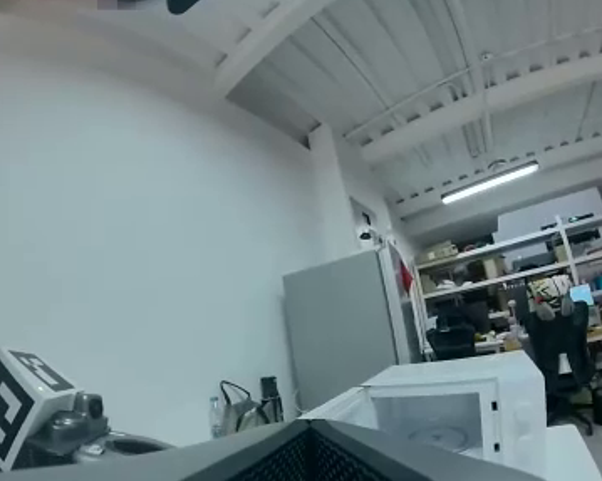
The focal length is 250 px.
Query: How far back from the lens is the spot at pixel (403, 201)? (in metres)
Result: 3.904 m.
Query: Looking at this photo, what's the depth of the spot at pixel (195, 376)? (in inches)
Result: 34.1 in.
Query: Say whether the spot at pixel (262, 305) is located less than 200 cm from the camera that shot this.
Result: Yes.
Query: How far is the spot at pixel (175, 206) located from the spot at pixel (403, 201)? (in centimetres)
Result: 357.7 cm.
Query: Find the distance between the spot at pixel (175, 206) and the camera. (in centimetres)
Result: 111.1 cm.
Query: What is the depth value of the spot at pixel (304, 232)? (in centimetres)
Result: 177.5 cm.
